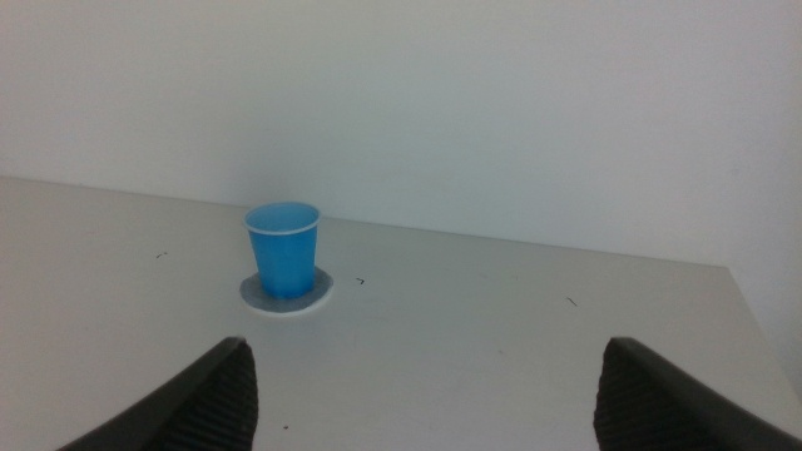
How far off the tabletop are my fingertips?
The tips are 224 millimetres up.
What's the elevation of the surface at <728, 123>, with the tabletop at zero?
It's 162 millimetres up.
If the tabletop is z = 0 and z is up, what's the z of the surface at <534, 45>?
Its height is 222 millimetres.
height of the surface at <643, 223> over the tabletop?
Its height is 43 millimetres.
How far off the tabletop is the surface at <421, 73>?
Its height is 185 millimetres.
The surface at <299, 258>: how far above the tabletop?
It's 44 millimetres up.
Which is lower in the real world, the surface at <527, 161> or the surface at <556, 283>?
The surface at <556, 283> is lower.
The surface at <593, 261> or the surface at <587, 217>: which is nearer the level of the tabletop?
It's the surface at <593, 261>.
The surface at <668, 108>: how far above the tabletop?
It's 172 millimetres up.
